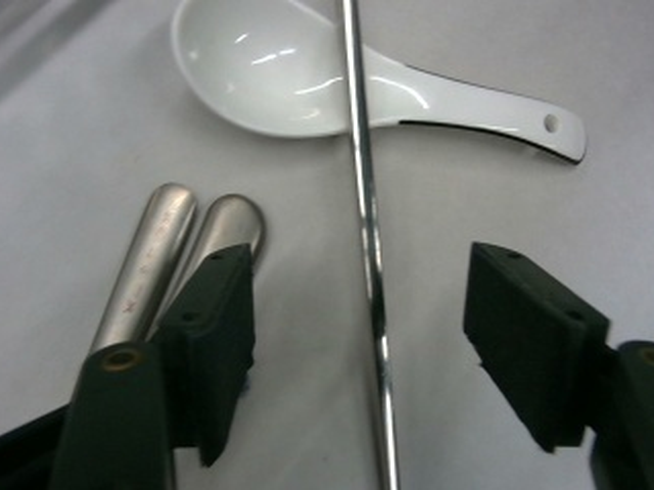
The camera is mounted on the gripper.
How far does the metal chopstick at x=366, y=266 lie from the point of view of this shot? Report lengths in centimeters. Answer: 13.5 centimeters
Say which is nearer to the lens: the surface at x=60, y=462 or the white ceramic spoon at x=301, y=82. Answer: the surface at x=60, y=462
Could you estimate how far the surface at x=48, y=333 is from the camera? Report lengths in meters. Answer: 0.118 meters
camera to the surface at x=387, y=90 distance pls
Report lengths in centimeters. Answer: 13.3 centimeters
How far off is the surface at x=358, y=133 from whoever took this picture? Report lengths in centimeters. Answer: 13.5 centimeters
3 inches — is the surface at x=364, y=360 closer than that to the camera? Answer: no
